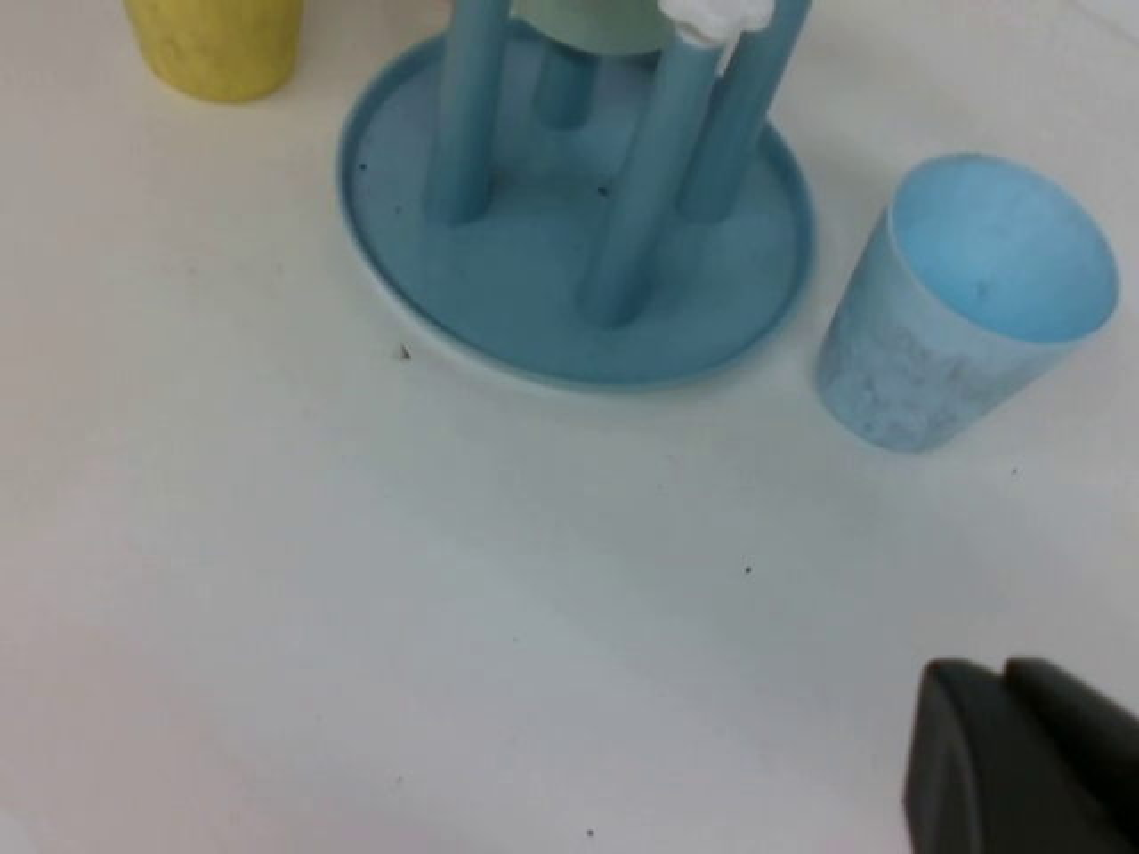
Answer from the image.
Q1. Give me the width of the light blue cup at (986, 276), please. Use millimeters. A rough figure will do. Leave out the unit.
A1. 71

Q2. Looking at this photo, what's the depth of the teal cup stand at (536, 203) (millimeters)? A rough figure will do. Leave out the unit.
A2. 426

